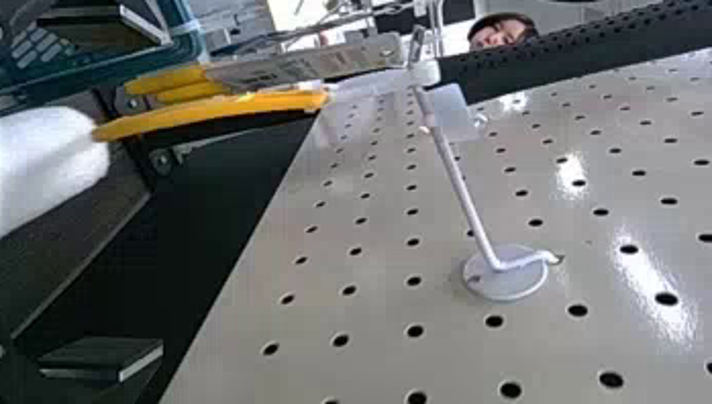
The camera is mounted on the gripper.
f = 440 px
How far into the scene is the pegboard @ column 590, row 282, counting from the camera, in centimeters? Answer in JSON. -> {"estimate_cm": 16.3}
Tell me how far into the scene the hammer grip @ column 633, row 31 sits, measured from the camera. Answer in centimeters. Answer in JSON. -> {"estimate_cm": 13.4}
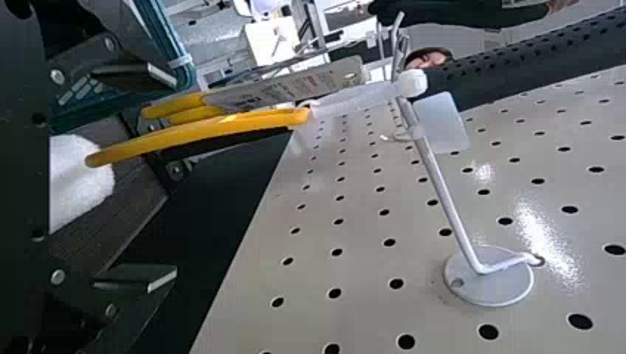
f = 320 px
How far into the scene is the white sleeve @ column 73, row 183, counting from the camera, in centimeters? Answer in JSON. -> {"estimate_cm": 14.5}
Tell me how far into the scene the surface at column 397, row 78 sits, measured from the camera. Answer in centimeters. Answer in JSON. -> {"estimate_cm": 10.1}
